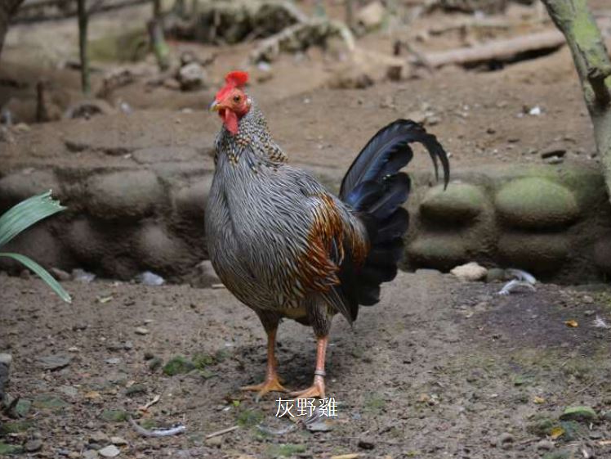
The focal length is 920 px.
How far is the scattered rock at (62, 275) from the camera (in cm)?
688.3
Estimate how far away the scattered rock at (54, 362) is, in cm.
521.1
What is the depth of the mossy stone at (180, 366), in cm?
510.5
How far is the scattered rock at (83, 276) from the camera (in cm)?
703.1
